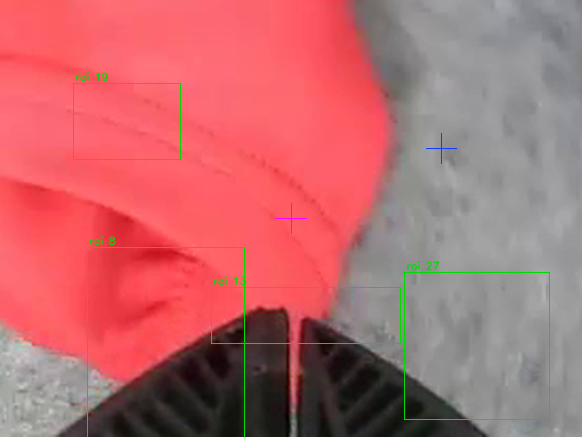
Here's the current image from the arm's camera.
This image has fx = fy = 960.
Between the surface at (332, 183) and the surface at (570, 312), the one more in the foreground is the surface at (332, 183).
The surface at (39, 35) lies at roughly 20 cm from the camera.
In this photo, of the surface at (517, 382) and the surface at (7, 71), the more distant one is the surface at (517, 382).
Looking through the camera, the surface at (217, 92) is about 20 cm away.
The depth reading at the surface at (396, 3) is 22 cm.
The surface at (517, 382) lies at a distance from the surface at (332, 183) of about 9 cm.
